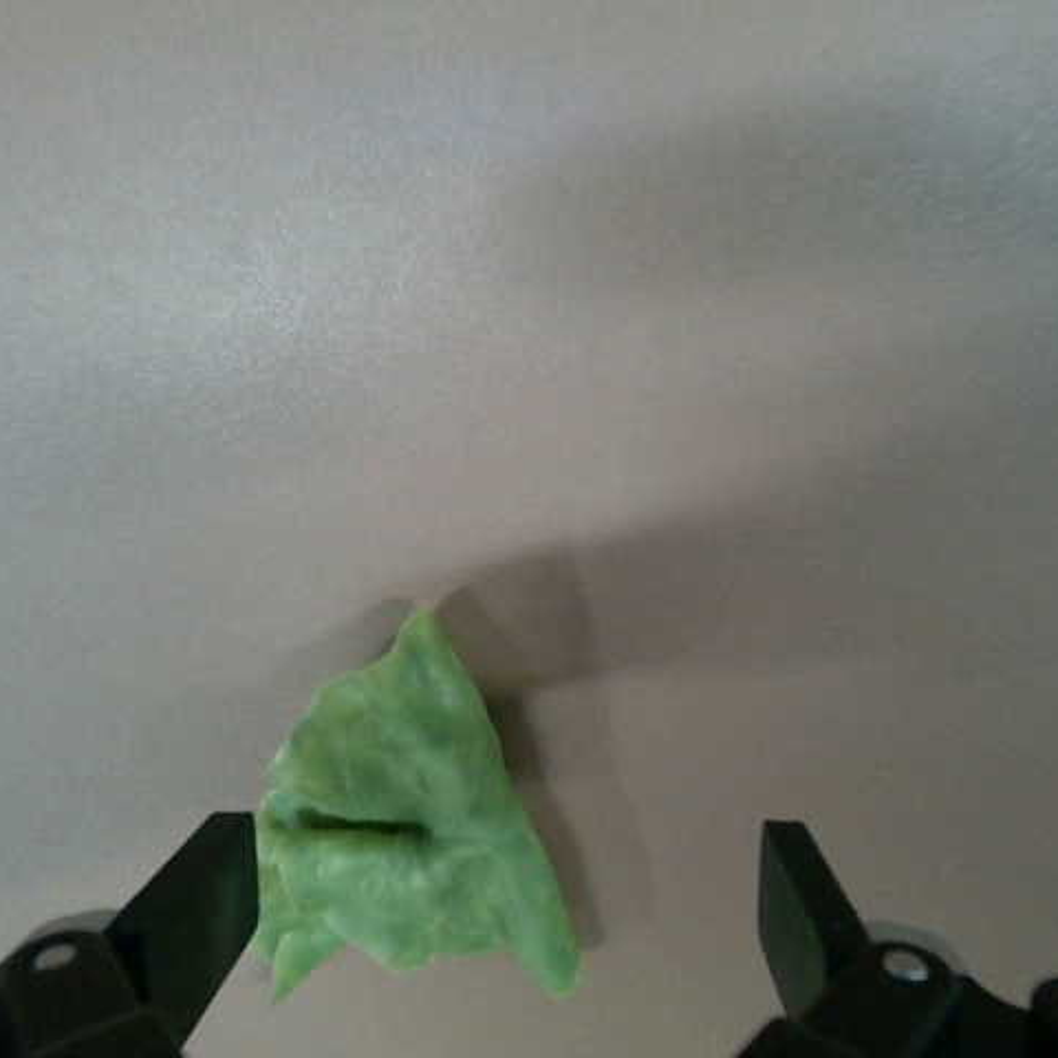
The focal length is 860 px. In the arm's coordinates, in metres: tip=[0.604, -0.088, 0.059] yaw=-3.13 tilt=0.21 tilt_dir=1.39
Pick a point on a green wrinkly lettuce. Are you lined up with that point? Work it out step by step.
Green wrinkly lettuce: pixel (406, 827)
Going straight down, the gripper lands at: (534, 705)
Gap right in the picture ≈ -0.034 m
Gap up in the picture ≈ -0.030 m
Picture right, in the arm's axes = (cos(yaw), sin(yaw)) = (cos(-3.13), sin(-3.13)) = (-1.000, -0.012)
Picture up, in the arm's axes = (-sin(yaw), cos(yaw)) = (0.012, -1.000)
Move = gap right · picture right + gap up · picture up = -0.034 · (-1.000, -0.012) + (-0.030) · (0.012, -1.000) = (0.034, 0.030) m
New position = tip + move = (0.604, -0.088) + (0.034, 0.030) = (0.638, -0.058) m
Distance to move = √(0.034² + 0.030²) = 0.045 m
Lined up (within 0.02 m)? 0.045 ≥ 0.02, so no
